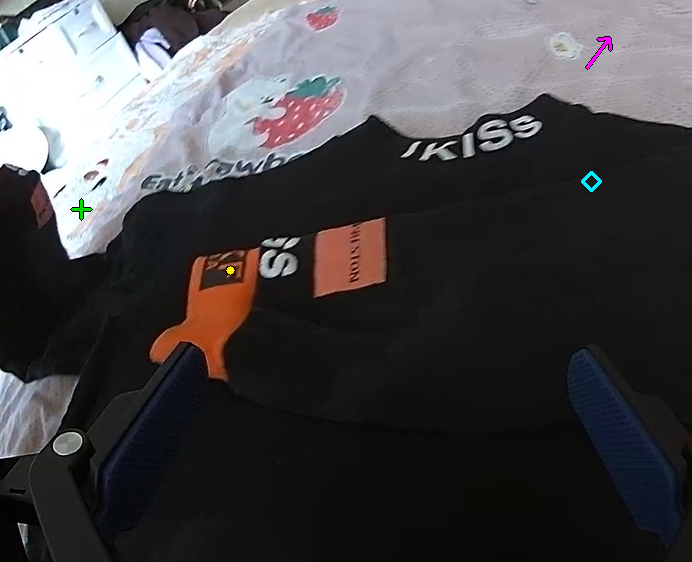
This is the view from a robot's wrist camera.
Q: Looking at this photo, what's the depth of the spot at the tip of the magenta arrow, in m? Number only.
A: 0.294
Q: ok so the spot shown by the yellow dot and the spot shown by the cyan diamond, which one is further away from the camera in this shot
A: spot shown by the yellow dot
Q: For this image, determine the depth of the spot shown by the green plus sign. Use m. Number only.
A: 0.502
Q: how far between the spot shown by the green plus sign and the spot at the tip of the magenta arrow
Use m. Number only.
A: 0.619
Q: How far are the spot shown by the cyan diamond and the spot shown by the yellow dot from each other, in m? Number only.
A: 0.214
